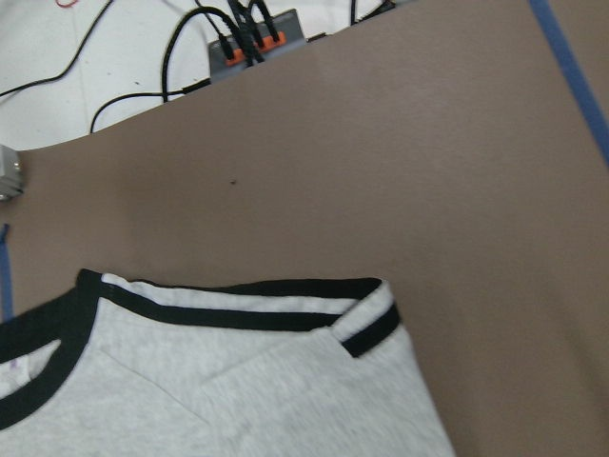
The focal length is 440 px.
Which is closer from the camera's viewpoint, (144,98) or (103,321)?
(103,321)

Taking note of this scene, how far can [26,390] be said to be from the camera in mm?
293

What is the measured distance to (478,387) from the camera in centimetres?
23.3

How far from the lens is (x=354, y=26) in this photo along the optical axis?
0.301 metres

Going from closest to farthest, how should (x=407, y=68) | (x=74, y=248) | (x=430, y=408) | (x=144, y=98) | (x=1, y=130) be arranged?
(x=430, y=408), (x=407, y=68), (x=74, y=248), (x=144, y=98), (x=1, y=130)

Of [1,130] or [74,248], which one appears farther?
[1,130]

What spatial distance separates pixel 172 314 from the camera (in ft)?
0.908

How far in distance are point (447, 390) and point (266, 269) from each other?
0.407 feet

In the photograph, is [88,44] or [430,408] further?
[88,44]

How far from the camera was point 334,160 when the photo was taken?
28.1 centimetres

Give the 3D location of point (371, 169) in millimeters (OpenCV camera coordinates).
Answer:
(41, -36, 274)

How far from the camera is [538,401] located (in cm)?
22.5

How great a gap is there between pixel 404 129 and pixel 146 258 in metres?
0.190

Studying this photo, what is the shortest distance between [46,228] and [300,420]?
22.8 centimetres

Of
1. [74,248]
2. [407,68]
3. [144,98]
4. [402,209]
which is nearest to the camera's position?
[402,209]

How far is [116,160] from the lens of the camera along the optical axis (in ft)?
1.051

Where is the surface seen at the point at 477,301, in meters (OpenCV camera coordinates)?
(0.094, 0.041, 0.243)

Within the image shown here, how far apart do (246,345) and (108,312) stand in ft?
0.319

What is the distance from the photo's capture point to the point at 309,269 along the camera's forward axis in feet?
0.883

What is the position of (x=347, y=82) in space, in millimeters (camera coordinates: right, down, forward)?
(28, -96, 292)

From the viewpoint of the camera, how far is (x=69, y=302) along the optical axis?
0.986 feet

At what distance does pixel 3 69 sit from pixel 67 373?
419 millimetres

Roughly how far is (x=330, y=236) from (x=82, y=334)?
0.177 m
